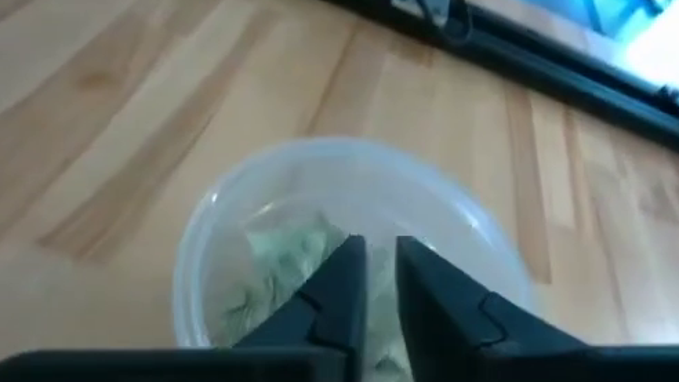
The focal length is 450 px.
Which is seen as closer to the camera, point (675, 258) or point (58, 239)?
point (58, 239)

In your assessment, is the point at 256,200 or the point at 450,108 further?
the point at 450,108

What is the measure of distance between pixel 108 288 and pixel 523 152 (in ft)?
0.931

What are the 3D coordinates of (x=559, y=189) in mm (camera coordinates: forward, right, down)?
(318, 158, -1)

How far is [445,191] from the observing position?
16.3cm

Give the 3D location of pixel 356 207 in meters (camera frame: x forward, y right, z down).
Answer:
(0.162, 0.006, 0.006)

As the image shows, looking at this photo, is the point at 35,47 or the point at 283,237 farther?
the point at 35,47

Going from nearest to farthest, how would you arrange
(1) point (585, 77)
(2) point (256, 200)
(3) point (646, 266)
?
(2) point (256, 200) < (3) point (646, 266) < (1) point (585, 77)

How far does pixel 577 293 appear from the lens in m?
0.263

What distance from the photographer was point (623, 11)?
312.8 cm

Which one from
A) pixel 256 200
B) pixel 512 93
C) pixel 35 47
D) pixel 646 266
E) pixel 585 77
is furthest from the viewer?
pixel 585 77

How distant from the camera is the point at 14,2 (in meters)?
0.266

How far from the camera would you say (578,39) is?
0.462 meters

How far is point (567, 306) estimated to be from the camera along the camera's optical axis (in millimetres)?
255

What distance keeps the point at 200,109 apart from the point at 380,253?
15.5cm

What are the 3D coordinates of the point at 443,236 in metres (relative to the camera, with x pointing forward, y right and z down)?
(0.158, 0.037, 0.016)

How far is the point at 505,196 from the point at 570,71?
0.623 ft

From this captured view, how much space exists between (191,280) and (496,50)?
346 mm

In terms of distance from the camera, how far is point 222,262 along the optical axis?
13.1cm

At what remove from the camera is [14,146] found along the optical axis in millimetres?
210

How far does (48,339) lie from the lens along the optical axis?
16.8cm

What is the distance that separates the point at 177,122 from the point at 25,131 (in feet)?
0.230

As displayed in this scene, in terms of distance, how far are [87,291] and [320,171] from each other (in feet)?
0.355
